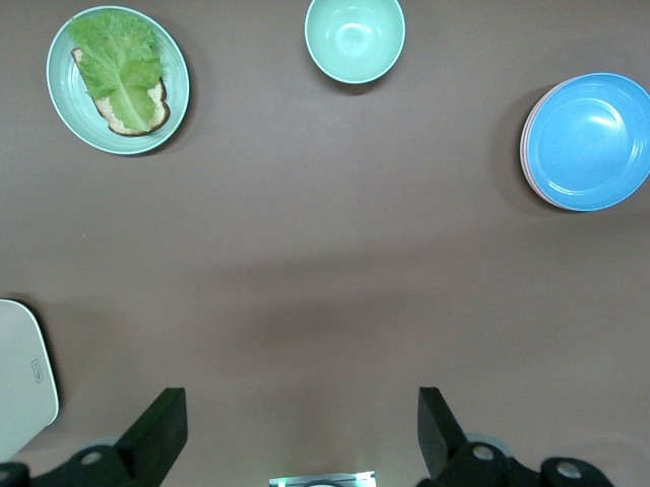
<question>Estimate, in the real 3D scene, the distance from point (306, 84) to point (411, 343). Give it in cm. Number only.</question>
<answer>44.6</answer>
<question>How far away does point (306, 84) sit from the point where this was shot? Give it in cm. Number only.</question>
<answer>57.8</answer>
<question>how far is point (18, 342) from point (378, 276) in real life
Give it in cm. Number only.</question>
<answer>56.7</answer>
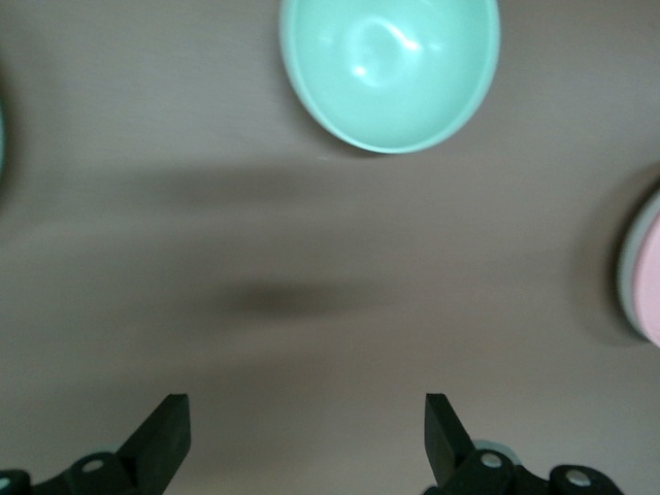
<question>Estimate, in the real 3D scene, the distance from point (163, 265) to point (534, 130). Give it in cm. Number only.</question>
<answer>31.4</answer>
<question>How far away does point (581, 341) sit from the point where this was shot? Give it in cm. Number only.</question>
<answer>40.2</answer>
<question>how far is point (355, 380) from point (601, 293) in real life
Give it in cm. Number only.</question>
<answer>25.7</answer>
